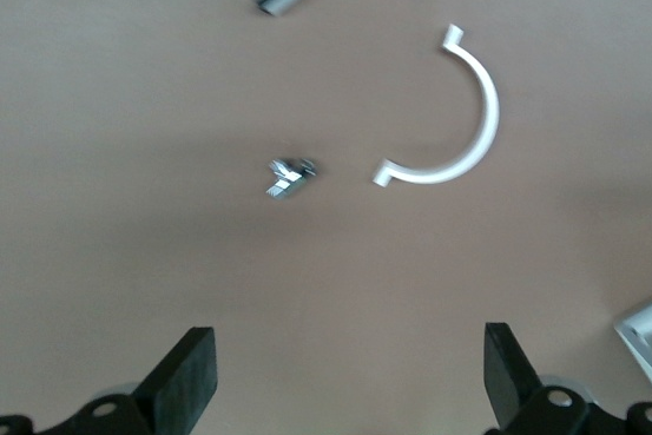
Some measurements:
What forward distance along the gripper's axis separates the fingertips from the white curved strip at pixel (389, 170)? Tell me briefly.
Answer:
Roughly 36.0 centimeters.
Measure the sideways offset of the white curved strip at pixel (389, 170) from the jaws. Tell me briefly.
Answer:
Around 2.0 centimeters to the right.
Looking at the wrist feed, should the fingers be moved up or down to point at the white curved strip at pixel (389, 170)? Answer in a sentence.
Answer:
Move up in the image.
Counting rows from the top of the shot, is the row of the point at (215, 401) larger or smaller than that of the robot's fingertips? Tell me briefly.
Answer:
The row number is larger for the point at (215, 401).
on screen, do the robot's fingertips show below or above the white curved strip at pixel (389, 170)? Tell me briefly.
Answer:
In the photo, the robot's fingertips are below the white curved strip at pixel (389, 170).
